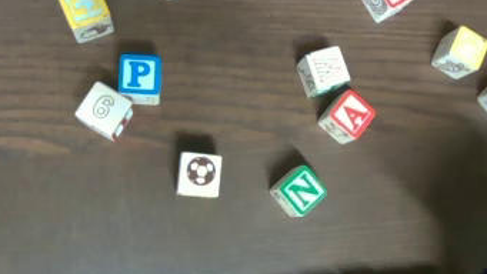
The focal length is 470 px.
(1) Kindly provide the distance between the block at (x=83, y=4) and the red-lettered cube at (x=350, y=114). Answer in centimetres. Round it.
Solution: 22 centimetres
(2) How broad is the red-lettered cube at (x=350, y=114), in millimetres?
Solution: 39 millimetres
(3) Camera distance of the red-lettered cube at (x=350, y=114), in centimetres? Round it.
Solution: 37 centimetres
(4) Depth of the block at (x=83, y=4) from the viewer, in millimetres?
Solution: 339 millimetres
